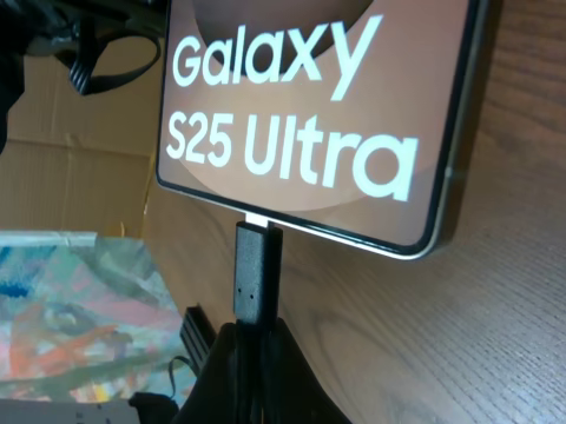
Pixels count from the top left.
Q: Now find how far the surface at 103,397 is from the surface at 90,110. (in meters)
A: About 0.848 meters.
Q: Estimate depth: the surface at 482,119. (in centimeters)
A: About 28.4 centimeters.
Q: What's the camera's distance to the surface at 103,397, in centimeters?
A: About 108.1 centimeters.
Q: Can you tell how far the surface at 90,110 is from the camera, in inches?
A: About 28.7 inches.
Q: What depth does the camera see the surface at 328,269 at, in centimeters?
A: About 39.6 centimeters.
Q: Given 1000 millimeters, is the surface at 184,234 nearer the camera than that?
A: Yes.
